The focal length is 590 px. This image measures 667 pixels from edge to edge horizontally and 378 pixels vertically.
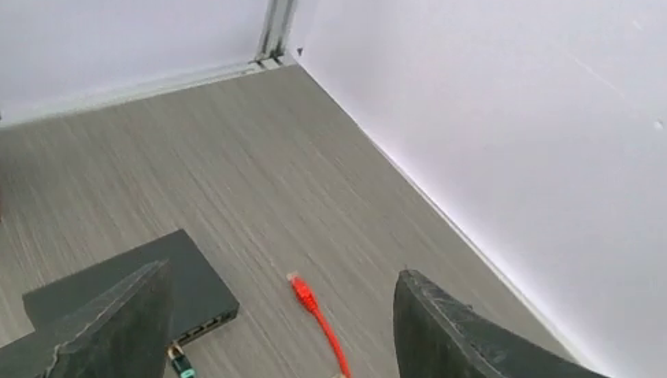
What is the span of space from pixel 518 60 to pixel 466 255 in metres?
0.222

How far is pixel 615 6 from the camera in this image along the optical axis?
0.530 m

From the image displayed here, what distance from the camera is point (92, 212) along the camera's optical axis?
1.913 ft

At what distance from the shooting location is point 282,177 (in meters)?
0.696

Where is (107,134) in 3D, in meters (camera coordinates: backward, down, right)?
(-0.662, -0.062, -0.259)

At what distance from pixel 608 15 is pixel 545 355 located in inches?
20.42

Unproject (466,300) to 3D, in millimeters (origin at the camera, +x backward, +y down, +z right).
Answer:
(-645, 121, 141)

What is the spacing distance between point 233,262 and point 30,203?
21.1cm

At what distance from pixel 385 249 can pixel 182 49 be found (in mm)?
394

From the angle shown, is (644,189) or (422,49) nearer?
(644,189)

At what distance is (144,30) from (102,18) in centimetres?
6.1

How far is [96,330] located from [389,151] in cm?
69.8

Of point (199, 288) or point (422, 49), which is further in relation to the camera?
point (422, 49)

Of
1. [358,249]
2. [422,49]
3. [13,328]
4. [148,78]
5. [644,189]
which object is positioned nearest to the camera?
[13,328]

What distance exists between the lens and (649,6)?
0.509m

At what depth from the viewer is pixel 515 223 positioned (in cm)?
66.5

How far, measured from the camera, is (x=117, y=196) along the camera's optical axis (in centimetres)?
60.7

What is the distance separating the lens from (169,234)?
22.11 inches

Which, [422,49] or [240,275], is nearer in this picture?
[240,275]

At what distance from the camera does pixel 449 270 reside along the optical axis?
0.667 metres

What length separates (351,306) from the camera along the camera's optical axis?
0.597 meters

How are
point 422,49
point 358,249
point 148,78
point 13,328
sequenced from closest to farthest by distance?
point 13,328 < point 358,249 < point 422,49 < point 148,78

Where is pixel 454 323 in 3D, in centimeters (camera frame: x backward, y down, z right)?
(-10.3, 2.3, 2.1)
